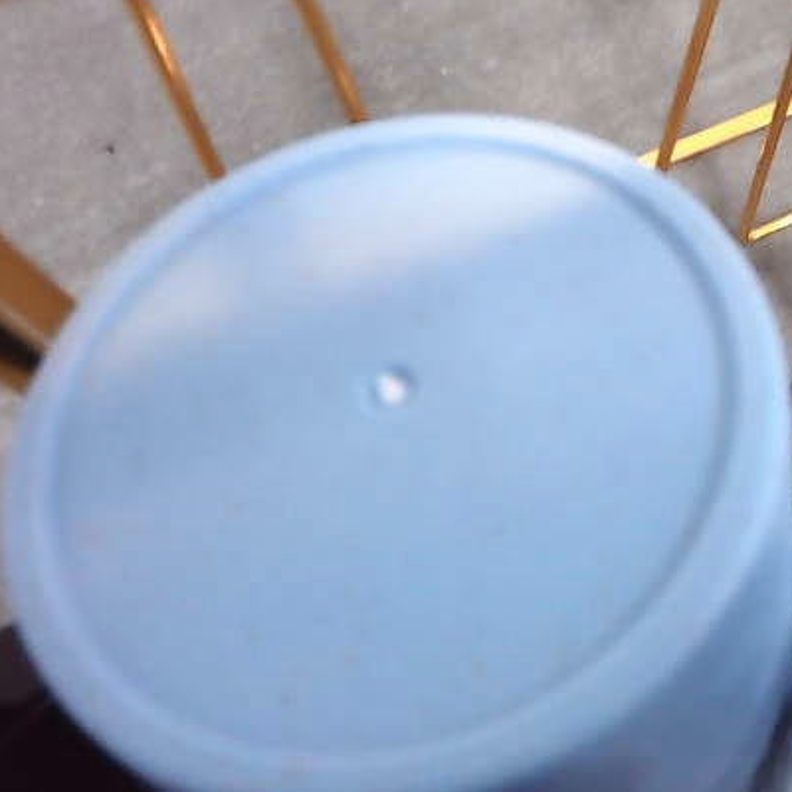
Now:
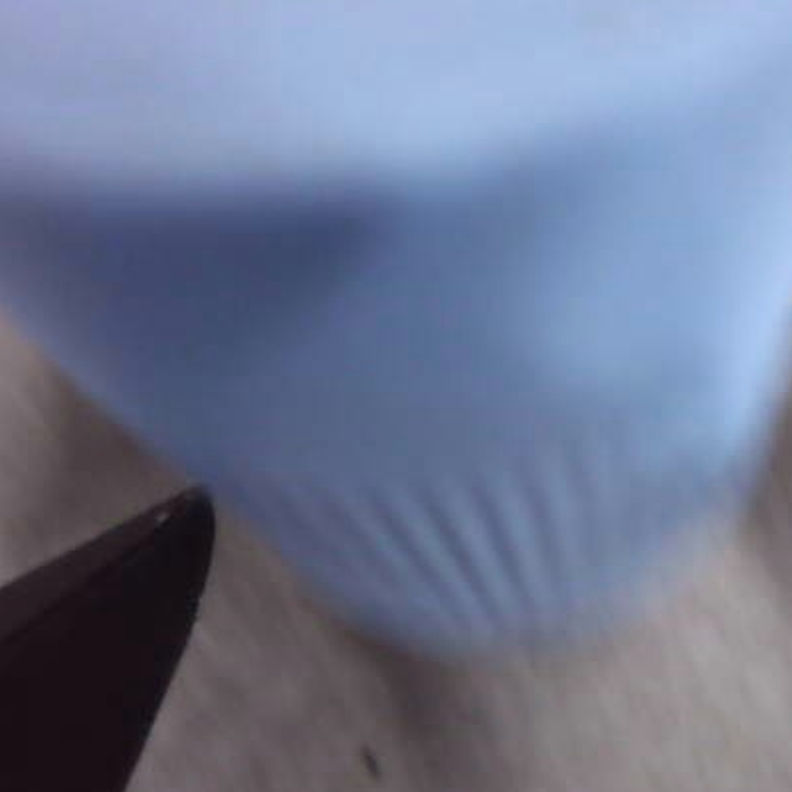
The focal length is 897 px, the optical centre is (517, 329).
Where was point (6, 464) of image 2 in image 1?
hidden
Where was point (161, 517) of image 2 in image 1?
on the gripper
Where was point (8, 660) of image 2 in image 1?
on the gripper
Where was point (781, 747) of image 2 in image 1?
out of view
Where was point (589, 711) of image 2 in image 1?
out of view
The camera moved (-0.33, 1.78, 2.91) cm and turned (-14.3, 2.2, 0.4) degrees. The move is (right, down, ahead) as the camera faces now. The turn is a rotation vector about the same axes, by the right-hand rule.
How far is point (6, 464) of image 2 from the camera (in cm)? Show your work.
In image 1: hidden, so can't triangulate
Depth by eye ≈ 17.7 cm
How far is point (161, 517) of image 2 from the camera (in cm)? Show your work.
In image 1: it moves with the camera, so can't triangulate
Depth by eye ≈ 11.7 cm
